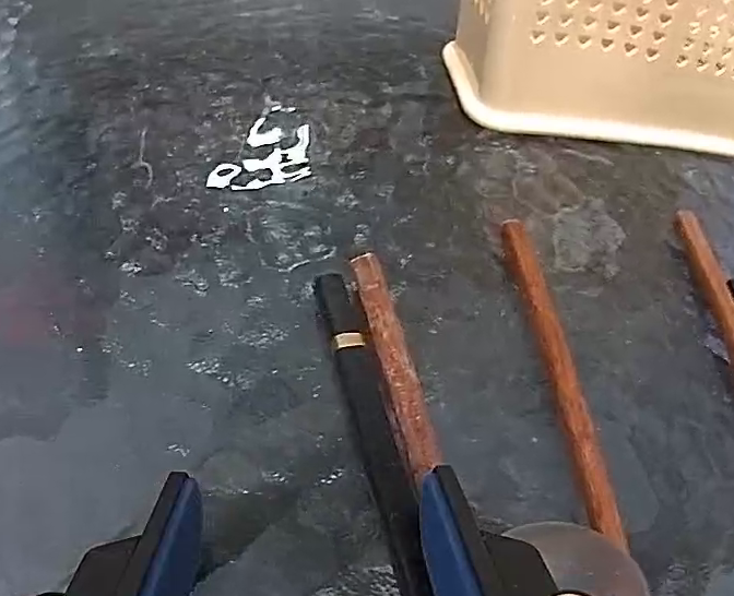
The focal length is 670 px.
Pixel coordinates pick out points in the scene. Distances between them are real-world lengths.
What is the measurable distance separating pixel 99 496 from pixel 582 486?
106 millimetres

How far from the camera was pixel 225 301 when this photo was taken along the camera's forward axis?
167 mm

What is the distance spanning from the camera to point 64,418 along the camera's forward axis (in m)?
0.140

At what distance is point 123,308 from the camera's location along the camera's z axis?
0.162 m

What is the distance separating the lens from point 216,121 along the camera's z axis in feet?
0.717

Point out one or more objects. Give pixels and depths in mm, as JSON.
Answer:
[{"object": "black chopstick", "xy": [371, 409], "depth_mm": 150}]

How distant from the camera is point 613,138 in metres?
0.232

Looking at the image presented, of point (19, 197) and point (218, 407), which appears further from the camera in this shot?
point (19, 197)

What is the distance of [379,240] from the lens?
187 mm

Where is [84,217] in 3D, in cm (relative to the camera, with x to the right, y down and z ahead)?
(-8.2, -2.4, 18.2)

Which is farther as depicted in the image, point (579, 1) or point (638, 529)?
point (579, 1)

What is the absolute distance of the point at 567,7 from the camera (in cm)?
19.4

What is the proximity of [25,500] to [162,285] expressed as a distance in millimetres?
67

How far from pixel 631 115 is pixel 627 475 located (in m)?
0.143

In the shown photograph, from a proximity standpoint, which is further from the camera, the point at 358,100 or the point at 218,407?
the point at 358,100

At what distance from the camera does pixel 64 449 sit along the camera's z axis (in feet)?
0.443

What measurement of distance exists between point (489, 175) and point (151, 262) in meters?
0.110

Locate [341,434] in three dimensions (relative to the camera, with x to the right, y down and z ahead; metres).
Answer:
(-0.005, 0.030, 0.146)
